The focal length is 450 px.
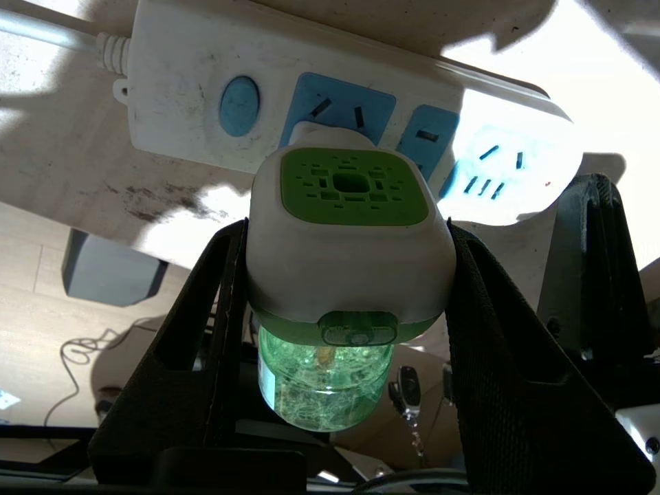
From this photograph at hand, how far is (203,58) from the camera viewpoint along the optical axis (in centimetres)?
15.0

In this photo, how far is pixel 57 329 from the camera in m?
1.388

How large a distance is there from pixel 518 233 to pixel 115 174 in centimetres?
21.1

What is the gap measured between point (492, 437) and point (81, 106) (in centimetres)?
19.1

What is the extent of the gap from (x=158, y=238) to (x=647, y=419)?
0.221 m

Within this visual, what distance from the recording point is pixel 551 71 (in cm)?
18.9

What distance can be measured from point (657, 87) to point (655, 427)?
0.145 metres

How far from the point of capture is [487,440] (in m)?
0.091

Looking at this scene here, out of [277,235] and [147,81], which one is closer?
[277,235]

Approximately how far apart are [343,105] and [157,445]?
0.430 ft

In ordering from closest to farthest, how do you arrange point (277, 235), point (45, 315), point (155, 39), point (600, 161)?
point (277, 235), point (155, 39), point (600, 161), point (45, 315)

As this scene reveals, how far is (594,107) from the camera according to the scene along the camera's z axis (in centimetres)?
20.4

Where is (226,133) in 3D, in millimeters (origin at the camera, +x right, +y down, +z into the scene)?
(-39, -43, 166)

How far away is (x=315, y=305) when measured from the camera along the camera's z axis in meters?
0.102

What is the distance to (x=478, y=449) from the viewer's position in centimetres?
9.5

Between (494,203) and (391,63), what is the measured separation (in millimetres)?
83

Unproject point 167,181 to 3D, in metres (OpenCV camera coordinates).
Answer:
(-0.077, -0.031, 0.206)

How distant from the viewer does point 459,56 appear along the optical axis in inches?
7.17

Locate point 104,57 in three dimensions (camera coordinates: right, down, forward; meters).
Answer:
(-0.085, -0.072, 0.163)

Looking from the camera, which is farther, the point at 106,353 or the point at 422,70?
the point at 106,353

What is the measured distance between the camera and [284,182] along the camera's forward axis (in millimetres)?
110

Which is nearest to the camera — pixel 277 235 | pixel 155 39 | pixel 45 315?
pixel 277 235

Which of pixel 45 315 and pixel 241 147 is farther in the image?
pixel 45 315
